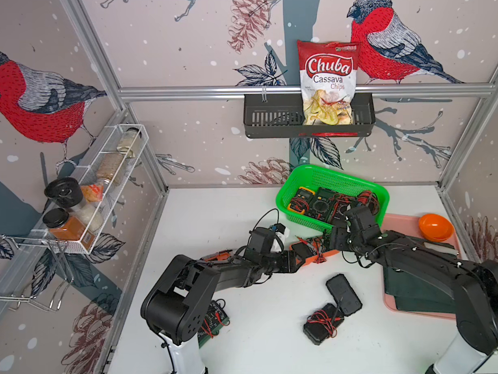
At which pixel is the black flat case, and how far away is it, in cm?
(345, 295), 88.7 cm
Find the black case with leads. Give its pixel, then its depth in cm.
(322, 324), 82.0 cm
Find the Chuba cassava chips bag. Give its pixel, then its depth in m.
(329, 96), 0.851 m
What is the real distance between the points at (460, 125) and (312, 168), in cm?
57.1
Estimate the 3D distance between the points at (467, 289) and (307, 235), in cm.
63.8
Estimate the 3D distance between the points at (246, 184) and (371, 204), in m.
0.53
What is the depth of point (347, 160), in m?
1.21
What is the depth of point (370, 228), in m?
0.72
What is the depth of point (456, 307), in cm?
49.4
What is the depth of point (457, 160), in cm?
115.8
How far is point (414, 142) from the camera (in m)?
1.16
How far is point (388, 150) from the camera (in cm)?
118.4
